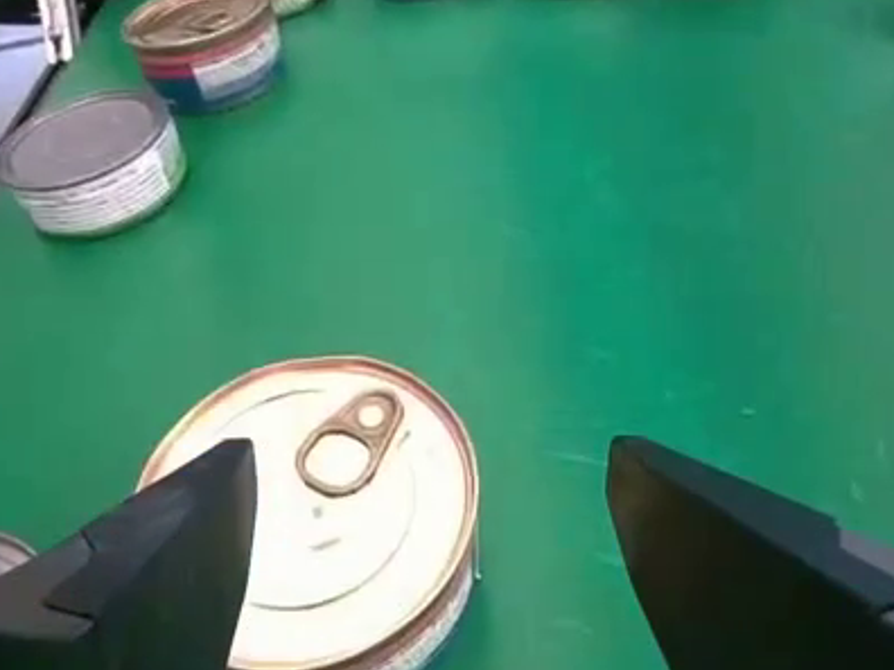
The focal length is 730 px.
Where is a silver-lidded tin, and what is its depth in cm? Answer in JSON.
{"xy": [91, 161], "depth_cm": 33.9}
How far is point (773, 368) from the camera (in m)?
0.23
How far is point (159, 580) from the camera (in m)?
0.07
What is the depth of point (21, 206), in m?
0.38
